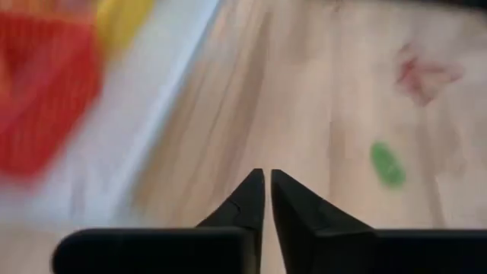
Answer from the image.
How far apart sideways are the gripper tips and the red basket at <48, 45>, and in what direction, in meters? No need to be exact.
0.13 m left
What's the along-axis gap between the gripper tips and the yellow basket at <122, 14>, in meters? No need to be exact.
Approximately 0.11 m
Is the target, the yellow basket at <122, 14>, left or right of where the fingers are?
Left
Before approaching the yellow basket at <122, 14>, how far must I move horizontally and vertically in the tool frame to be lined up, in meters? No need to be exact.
0.10 m left and 0.08 m up
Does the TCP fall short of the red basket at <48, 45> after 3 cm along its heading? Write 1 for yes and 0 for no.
1
